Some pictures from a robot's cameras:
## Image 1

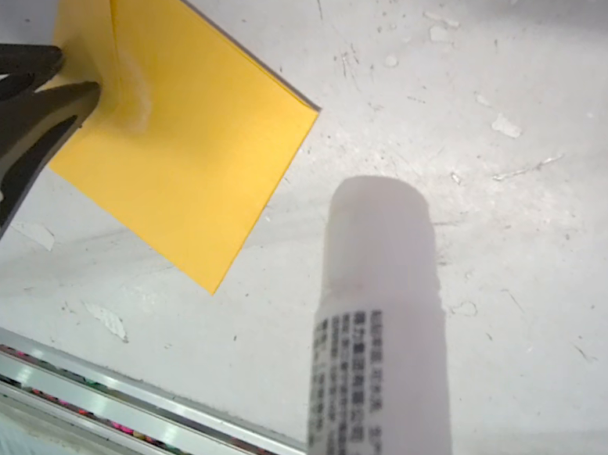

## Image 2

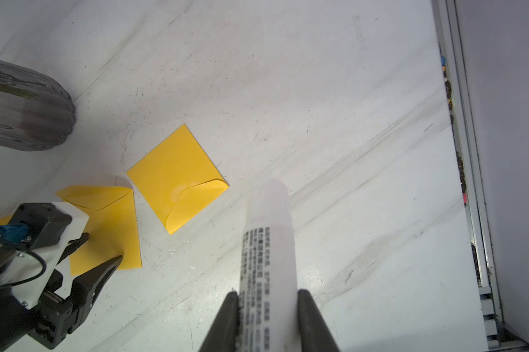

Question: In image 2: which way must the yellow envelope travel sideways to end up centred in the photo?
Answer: right

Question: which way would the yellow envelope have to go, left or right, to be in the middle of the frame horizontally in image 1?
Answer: right

